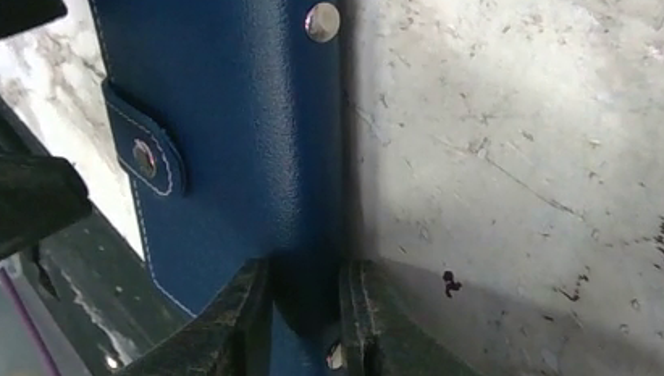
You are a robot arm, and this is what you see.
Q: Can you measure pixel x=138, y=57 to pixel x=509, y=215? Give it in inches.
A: About 3.5 inches
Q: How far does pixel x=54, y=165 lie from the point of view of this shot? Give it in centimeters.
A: About 13.4 centimeters
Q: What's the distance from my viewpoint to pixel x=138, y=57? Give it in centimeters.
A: About 15.5 centimeters
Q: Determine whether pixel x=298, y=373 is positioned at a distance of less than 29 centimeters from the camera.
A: Yes
